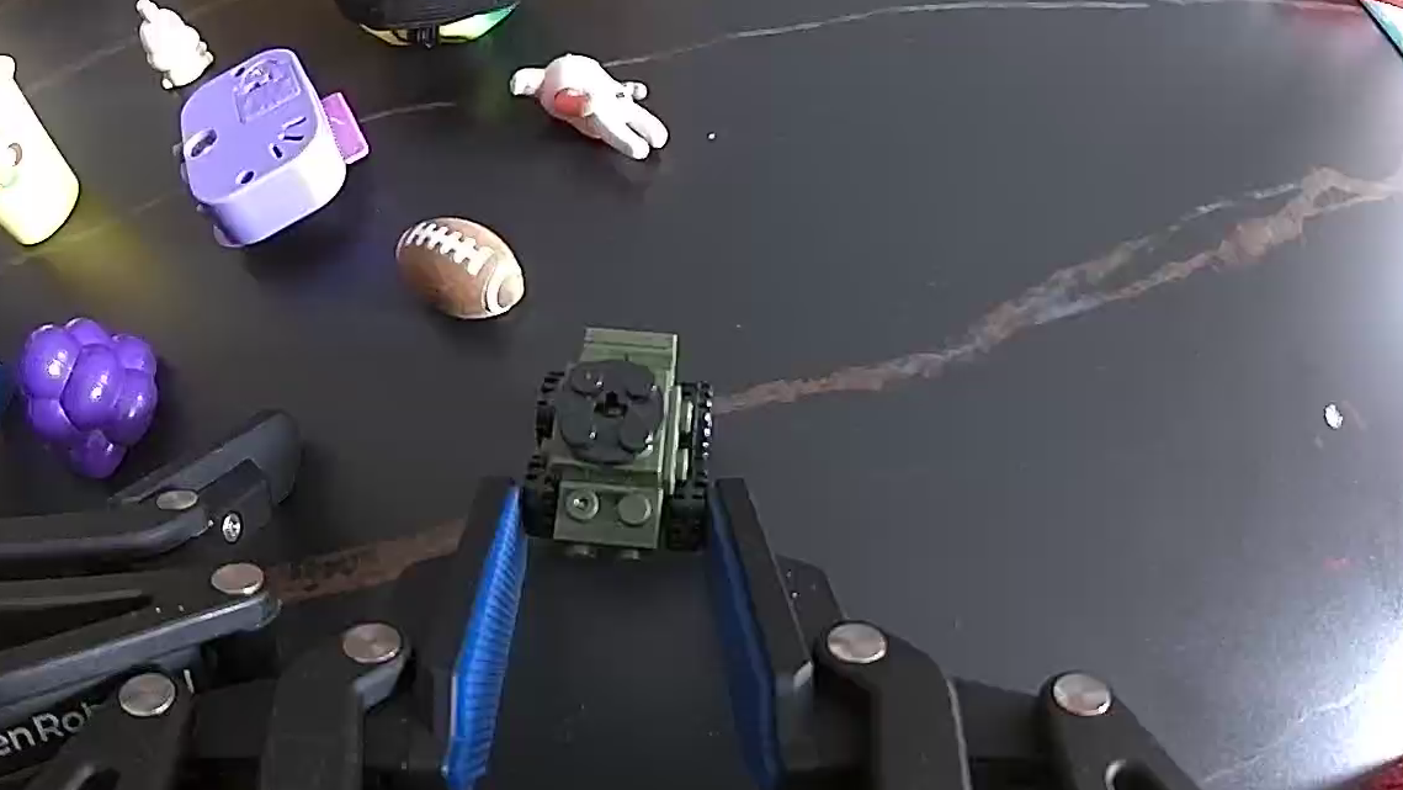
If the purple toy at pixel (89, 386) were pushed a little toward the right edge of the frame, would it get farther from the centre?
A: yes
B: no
B
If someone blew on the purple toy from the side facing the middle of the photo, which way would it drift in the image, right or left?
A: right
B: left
B
